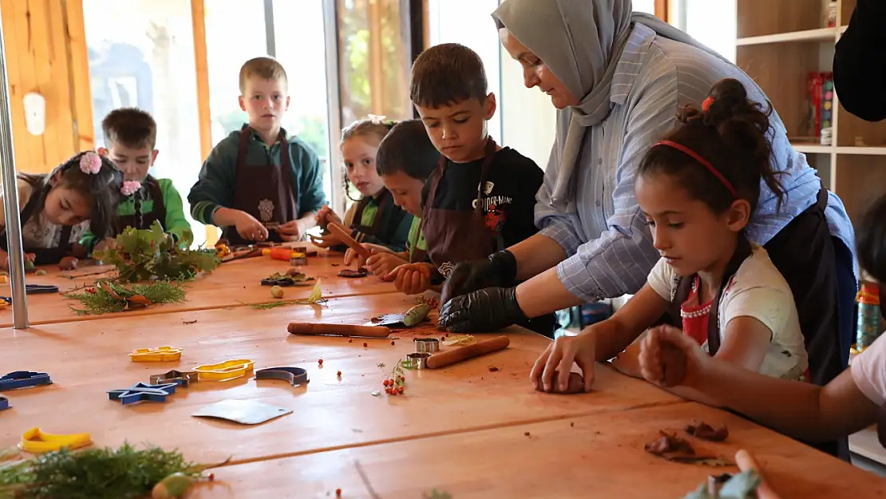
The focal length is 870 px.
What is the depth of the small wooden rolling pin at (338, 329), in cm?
181.0
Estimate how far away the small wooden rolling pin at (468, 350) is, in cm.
158.3
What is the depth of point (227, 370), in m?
1.52
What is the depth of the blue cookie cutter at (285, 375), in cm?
147.8
